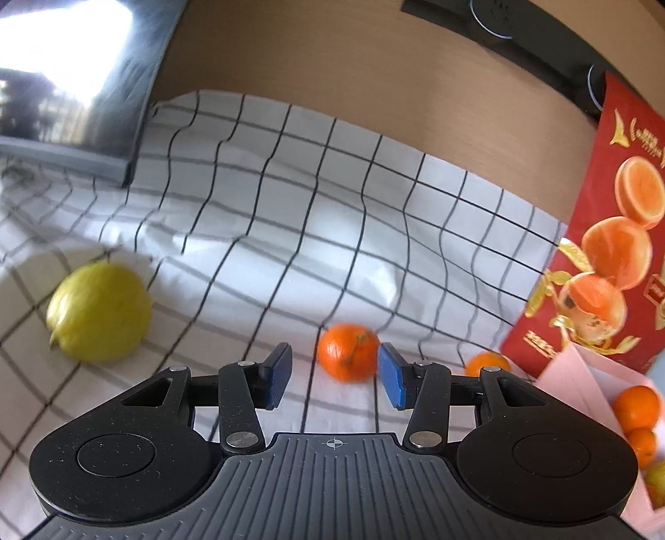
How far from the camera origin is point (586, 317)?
0.234m

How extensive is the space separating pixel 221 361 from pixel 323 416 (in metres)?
0.074

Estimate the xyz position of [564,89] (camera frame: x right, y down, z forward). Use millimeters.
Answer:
(257, -204, 224)

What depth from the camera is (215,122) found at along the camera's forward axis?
267 millimetres

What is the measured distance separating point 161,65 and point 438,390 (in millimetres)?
223

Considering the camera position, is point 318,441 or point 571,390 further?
point 571,390

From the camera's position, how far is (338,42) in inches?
9.44

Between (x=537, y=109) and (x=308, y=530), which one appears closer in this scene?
(x=308, y=530)

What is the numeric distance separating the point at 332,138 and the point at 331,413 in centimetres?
24.0

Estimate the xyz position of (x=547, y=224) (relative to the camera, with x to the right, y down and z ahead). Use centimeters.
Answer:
(24.5, -5.6, 29.1)

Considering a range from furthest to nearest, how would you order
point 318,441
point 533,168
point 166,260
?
1. point 533,168
2. point 166,260
3. point 318,441

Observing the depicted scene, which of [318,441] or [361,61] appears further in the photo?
[361,61]

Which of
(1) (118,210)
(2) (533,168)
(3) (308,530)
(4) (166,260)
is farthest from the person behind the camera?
(2) (533,168)

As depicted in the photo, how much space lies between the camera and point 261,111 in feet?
0.884

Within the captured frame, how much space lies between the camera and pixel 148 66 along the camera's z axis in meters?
0.137

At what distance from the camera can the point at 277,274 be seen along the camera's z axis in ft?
0.771

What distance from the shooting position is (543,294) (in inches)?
10.49

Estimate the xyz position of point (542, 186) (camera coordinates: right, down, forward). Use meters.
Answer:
(0.233, -0.097, 0.279)

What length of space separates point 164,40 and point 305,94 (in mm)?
157

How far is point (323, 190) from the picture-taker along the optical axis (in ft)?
0.854

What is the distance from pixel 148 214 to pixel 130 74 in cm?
13.3

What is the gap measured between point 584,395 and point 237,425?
25.9 cm

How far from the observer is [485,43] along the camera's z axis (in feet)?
0.710
